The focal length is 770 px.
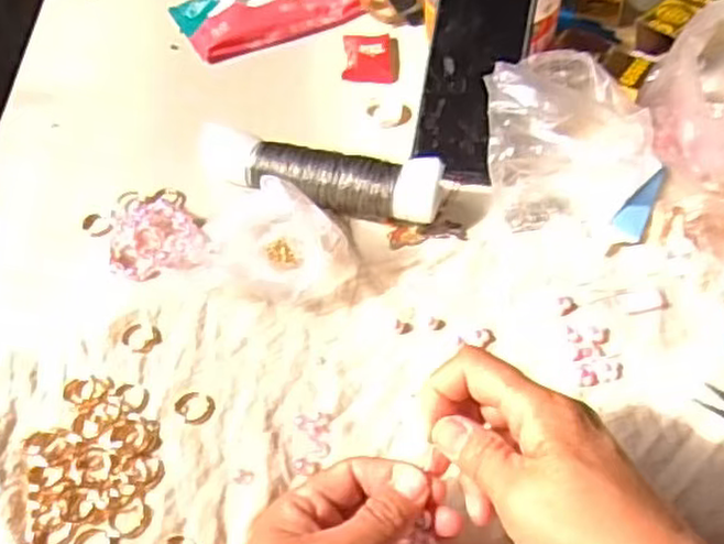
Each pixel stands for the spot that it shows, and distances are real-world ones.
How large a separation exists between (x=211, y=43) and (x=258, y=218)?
0.847 feet

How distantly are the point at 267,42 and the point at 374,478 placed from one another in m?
0.473

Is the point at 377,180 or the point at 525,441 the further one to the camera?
the point at 377,180

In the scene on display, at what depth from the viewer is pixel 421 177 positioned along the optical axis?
540mm

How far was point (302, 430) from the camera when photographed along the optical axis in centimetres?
45.3

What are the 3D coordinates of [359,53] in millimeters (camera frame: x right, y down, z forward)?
(-2, -195, 690)

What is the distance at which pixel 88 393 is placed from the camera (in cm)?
47.8

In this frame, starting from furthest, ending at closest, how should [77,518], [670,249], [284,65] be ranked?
[284,65] > [670,249] > [77,518]

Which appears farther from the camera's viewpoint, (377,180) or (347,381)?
(377,180)

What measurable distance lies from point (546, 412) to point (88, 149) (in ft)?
1.499

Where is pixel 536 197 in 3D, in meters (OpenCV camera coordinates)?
(0.128, -0.054, 0.567)

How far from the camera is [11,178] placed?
60.5cm

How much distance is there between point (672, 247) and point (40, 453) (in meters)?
0.423

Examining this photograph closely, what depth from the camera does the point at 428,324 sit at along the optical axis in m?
0.500

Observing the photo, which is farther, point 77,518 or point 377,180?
point 377,180

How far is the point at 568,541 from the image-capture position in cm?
30.6

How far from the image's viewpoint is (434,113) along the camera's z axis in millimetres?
587

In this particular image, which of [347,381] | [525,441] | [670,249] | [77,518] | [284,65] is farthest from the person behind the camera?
[284,65]

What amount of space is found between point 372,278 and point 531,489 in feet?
0.777

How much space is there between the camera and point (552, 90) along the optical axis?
53.3 centimetres

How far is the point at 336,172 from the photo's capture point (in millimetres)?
550

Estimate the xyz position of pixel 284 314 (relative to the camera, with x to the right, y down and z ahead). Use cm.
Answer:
(-5.1, 2.8, 51.1)

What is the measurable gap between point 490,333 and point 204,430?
184 mm
